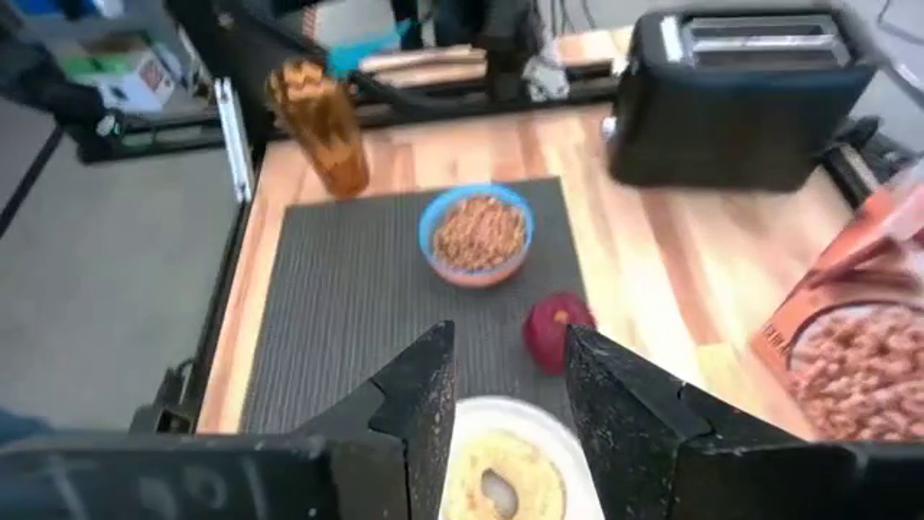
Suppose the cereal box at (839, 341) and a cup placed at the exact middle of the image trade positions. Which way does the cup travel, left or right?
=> right
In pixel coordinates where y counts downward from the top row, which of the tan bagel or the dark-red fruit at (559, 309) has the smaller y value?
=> the dark-red fruit
